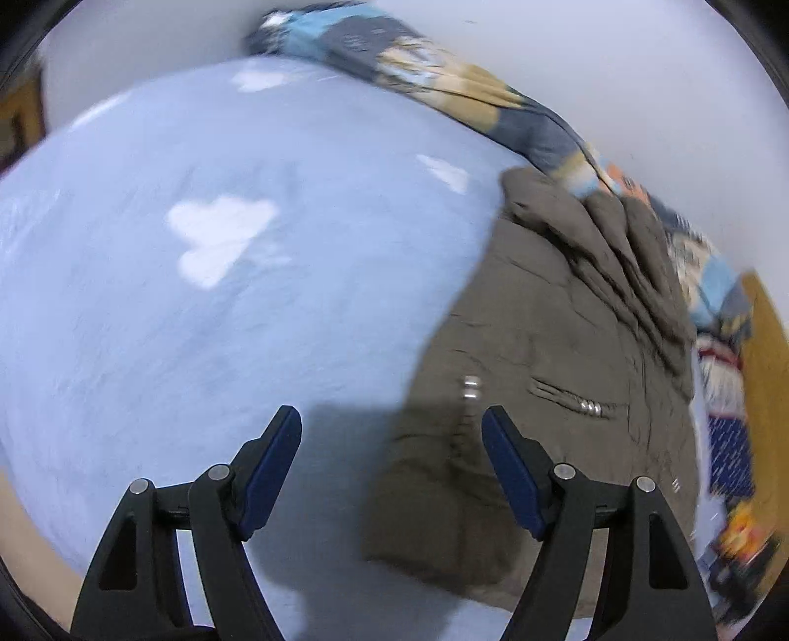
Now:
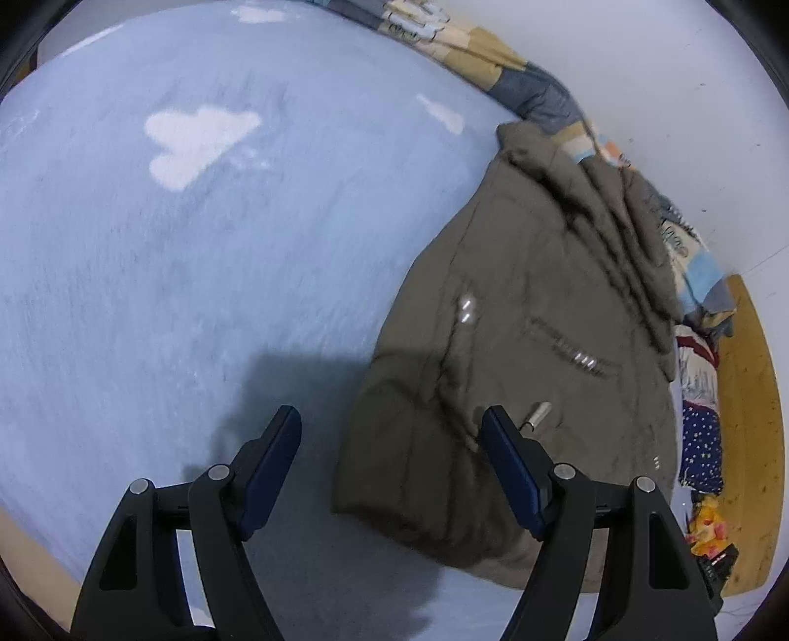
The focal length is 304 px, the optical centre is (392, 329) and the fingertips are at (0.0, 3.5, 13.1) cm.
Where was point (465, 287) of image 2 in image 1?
[470, 362]
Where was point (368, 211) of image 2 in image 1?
[381, 297]
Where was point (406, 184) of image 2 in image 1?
[415, 260]
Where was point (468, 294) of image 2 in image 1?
[473, 369]
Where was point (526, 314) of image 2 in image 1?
[531, 376]
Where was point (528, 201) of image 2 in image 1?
[530, 260]
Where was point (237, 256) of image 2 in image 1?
[271, 352]
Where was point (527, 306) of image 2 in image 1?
[531, 367]
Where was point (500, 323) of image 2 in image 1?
[505, 389]
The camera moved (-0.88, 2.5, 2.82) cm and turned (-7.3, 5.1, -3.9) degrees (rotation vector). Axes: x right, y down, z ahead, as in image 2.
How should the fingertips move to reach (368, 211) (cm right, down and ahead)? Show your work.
Same point in image 1: (381, 297)
Lens distortion: too large to triangulate
Depth by eye ≈ 19.3 cm
Right of the camera ≈ -1.6 cm
Down from the camera ≈ -7.9 cm
Offset = (right, down, depth) - fingertips = (-1.6, -7.9, 19.3) - (0.0, 3.5, 13.1) = (-1.6, -11.4, 6.2) cm
If I closed now, would that point be between the fingertips? no
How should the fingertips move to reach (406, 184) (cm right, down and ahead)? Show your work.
Same point in image 1: (415, 260)
Lens distortion: too large to triangulate
Depth by eye ≈ 22.3 cm
Right of the camera ≈ 1.1 cm
Down from the camera ≈ -11.6 cm
Offset = (right, down, depth) - fingertips = (1.1, -11.6, 22.3) - (0.0, 3.5, 13.1) = (1.1, -15.1, 9.2) cm
If I closed now, would that point be between the fingertips? no
